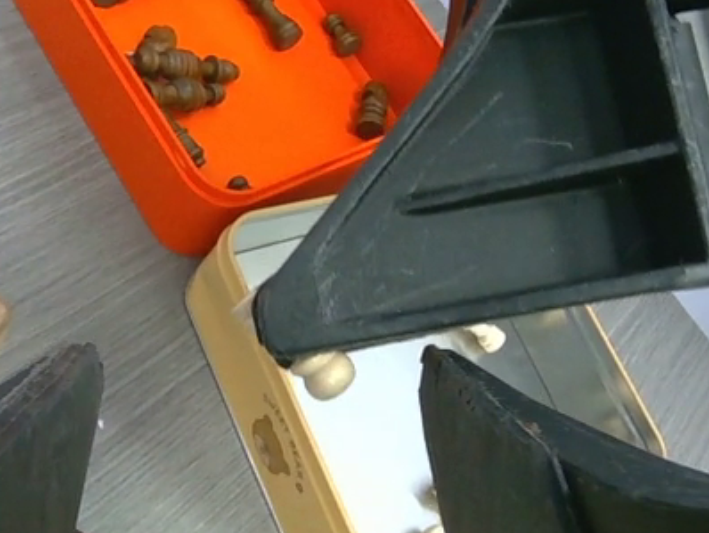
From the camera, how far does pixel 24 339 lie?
276mm

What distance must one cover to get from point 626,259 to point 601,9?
0.157ft

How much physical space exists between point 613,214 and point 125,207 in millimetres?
245

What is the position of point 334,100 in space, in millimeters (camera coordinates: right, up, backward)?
(-13, 98, -419)

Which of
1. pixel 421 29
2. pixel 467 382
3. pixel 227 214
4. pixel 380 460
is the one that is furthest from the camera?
pixel 421 29

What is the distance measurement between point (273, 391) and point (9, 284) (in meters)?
0.121

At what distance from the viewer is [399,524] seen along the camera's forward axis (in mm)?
327

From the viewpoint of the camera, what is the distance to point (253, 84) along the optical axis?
393mm

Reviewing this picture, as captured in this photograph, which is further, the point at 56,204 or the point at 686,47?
the point at 56,204

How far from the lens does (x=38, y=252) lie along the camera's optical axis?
0.294 metres

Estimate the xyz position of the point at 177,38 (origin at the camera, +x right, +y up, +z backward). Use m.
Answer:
(-0.093, 0.120, -0.362)

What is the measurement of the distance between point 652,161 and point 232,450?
227 millimetres

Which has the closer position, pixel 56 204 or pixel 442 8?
pixel 56 204

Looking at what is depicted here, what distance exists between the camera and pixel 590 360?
38.4 centimetres

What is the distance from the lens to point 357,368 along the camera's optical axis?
0.351 m

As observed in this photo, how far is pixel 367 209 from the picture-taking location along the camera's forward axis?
134 mm

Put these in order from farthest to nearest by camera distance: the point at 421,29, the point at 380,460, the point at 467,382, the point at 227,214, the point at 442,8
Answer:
the point at 442,8, the point at 421,29, the point at 380,460, the point at 227,214, the point at 467,382

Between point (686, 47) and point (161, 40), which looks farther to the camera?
point (161, 40)

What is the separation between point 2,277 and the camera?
282 mm

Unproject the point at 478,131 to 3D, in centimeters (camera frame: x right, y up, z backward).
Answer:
(2.3, 2.6, -13.8)

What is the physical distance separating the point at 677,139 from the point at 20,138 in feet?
0.925

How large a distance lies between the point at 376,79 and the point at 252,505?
0.267 meters

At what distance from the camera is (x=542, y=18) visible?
141mm
